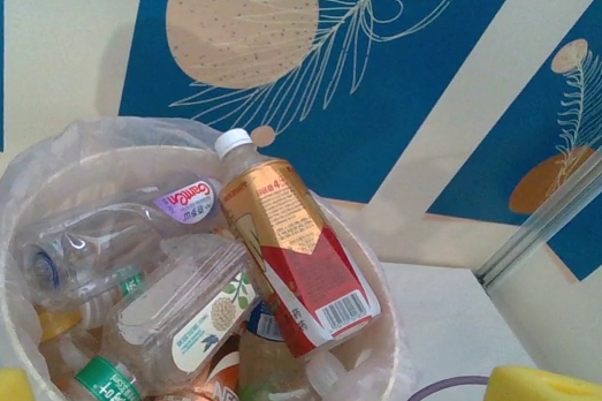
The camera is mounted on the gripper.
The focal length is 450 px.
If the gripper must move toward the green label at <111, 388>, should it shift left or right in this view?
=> left
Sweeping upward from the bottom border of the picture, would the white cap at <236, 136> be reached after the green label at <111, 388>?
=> yes
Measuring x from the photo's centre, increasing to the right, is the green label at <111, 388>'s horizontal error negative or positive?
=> negative
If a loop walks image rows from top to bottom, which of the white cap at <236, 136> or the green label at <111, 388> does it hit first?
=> the white cap
